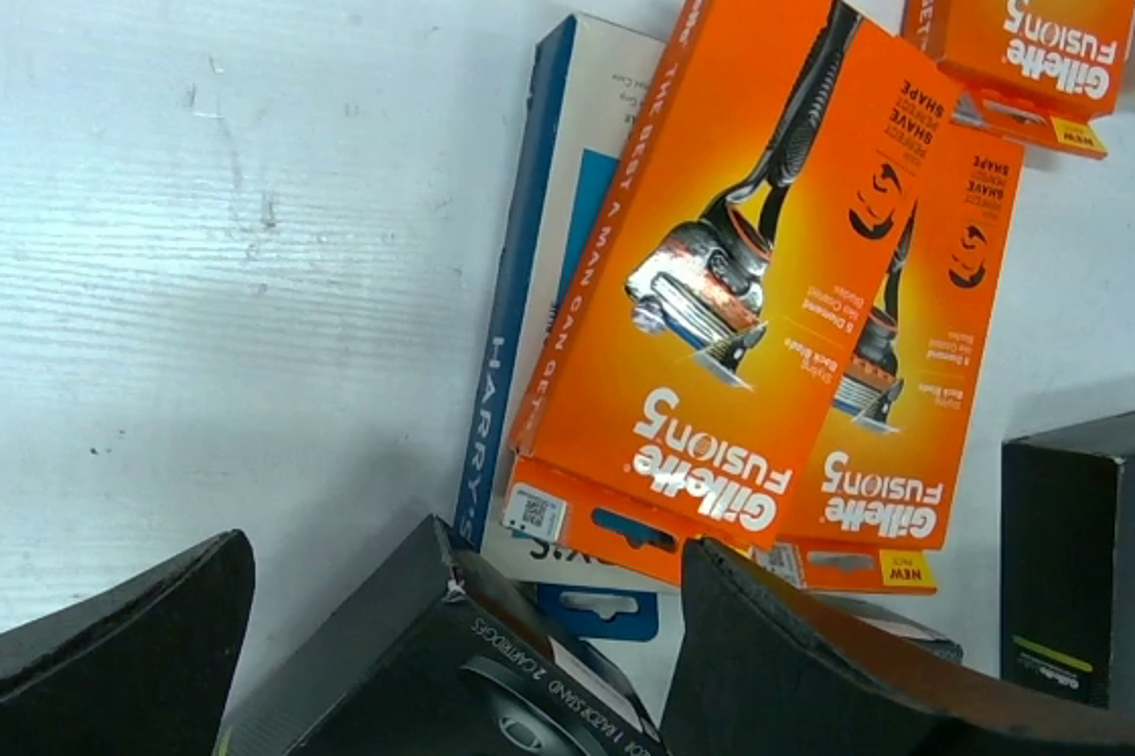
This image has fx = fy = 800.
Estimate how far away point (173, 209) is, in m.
0.255
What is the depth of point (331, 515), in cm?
28.6
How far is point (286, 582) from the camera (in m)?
0.285
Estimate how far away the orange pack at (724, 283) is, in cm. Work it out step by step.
Physical size: about 19.4 cm
Opposite edges: (609, 560), (842, 2)
Apparent size = sqrt((842 - 609)^2 + (560 - 2)^2) = 605 px
Depth = focal length * physical size / apparent size = 800 * 19.4 / 605 = 25.7 cm
